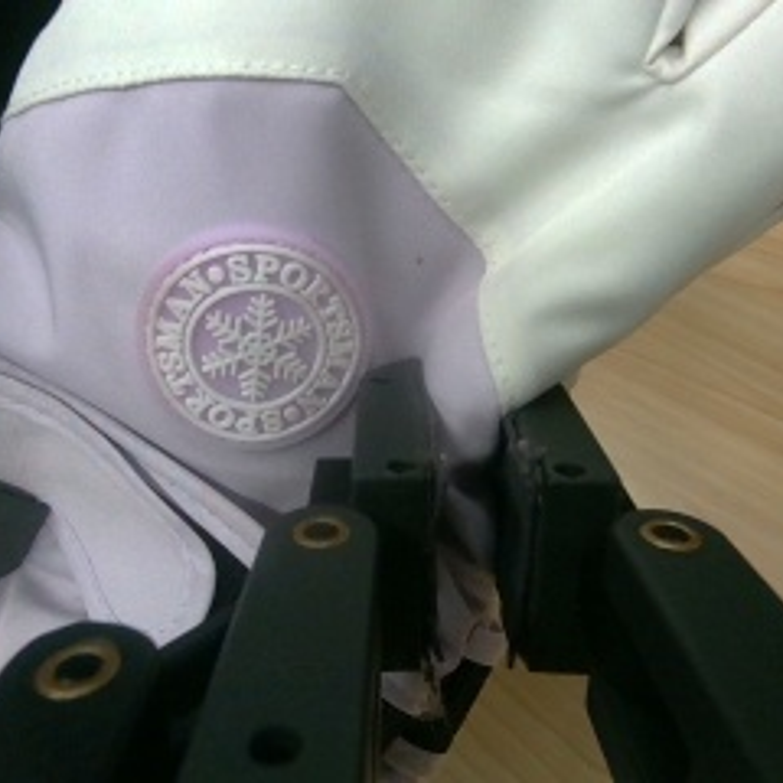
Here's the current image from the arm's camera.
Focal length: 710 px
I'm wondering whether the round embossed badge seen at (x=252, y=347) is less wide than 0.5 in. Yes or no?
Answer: no
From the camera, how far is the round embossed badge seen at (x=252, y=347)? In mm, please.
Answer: Estimated at 86 mm.
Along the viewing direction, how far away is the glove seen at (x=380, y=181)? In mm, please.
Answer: 81 mm or so.
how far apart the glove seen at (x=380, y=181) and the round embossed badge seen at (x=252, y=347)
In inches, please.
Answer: The distance is about 1.0 in.
